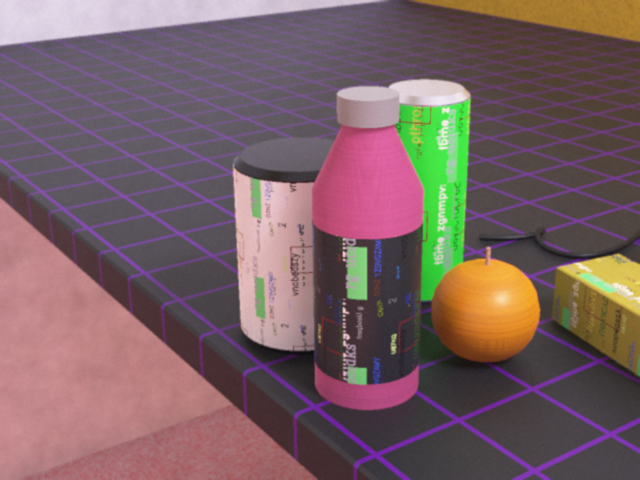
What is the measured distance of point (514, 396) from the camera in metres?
0.507

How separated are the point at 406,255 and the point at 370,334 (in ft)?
0.144

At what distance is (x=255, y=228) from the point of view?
0.527m

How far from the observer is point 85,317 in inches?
66.07

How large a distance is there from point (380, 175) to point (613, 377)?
0.181 m

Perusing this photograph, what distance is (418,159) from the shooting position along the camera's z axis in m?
0.570

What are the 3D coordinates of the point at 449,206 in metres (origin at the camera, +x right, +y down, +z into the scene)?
(0.079, -0.020, 0.585)

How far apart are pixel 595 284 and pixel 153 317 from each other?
280 mm

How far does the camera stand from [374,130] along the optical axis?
456 mm

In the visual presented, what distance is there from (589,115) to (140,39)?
0.746 m

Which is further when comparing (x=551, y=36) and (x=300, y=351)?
(x=551, y=36)

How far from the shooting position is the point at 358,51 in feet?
4.512

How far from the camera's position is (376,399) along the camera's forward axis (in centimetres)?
49.4

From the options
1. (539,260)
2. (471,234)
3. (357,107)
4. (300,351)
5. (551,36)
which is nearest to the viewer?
(357,107)

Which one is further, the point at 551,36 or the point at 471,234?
the point at 551,36

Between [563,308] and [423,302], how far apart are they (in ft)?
0.283

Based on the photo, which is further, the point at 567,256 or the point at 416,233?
the point at 567,256

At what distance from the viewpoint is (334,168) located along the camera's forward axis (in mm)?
463

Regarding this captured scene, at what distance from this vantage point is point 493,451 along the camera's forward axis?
0.461 metres

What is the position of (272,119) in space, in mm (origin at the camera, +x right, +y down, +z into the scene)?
(-51, -129, 1034)

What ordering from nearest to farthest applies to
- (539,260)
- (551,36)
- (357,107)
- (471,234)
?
(357,107) < (539,260) < (471,234) < (551,36)

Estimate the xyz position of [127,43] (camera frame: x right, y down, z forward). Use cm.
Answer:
(-29.1, -29.7, 145.6)
